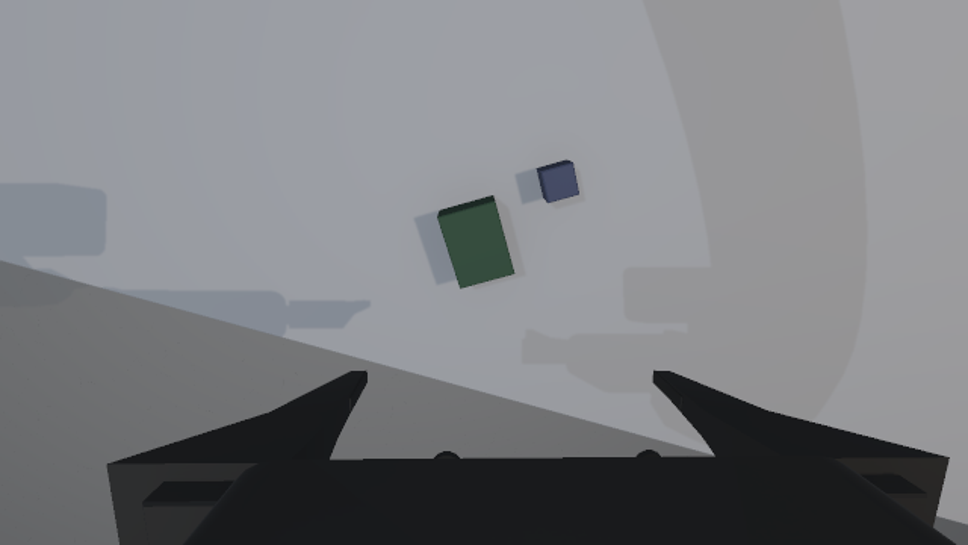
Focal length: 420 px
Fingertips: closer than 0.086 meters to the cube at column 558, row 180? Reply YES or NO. NO
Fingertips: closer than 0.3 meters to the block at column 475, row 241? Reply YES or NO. YES
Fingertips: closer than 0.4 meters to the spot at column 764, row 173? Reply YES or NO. YES
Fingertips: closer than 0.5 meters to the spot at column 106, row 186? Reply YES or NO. YES
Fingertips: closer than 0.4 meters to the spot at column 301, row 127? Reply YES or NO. YES
